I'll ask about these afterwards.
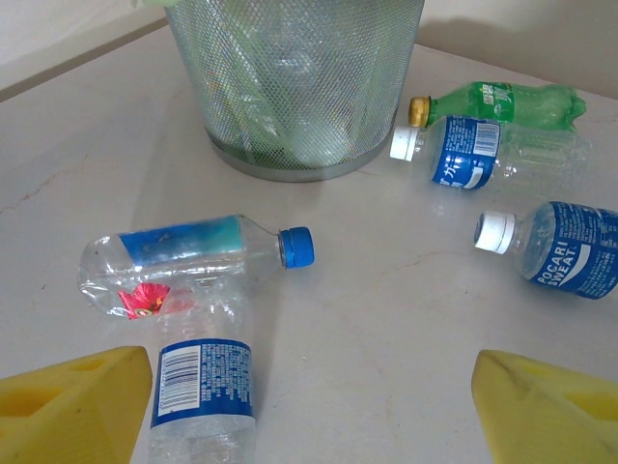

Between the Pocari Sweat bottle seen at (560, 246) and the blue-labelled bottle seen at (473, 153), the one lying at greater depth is the blue-labelled bottle.
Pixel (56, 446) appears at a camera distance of 6 centimeters.
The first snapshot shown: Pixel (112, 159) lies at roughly 41 centimeters from the camera.
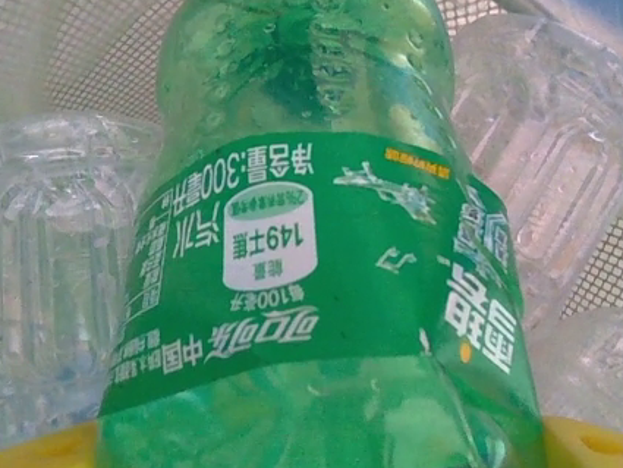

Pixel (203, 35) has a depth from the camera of 10 centimeters.
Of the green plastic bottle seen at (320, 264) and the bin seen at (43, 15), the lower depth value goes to the green plastic bottle.
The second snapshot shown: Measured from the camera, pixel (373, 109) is 8 centimeters away.
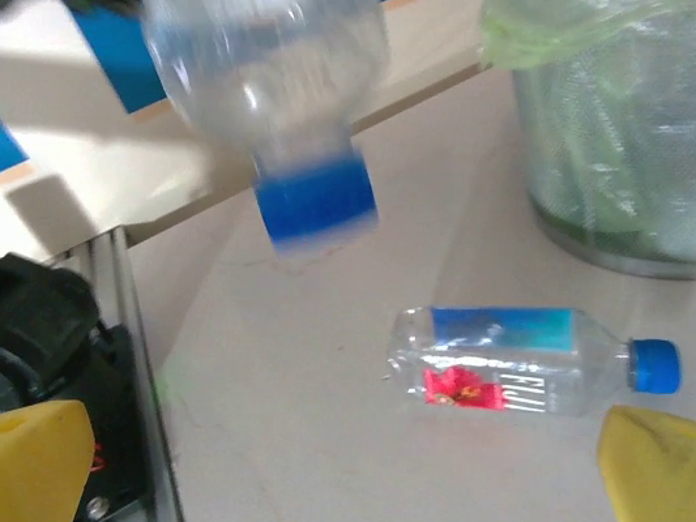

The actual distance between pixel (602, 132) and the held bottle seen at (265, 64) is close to 28 centimeters.
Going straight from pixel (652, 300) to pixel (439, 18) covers 51 centimeters.
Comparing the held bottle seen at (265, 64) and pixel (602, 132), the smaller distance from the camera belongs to the held bottle seen at (265, 64).
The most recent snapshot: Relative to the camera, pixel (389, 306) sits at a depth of 43 centimeters.
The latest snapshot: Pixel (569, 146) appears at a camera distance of 36 centimeters.
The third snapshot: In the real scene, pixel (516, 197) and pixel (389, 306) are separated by 17 centimeters, point to point.
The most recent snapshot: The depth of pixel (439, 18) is 71 centimeters.
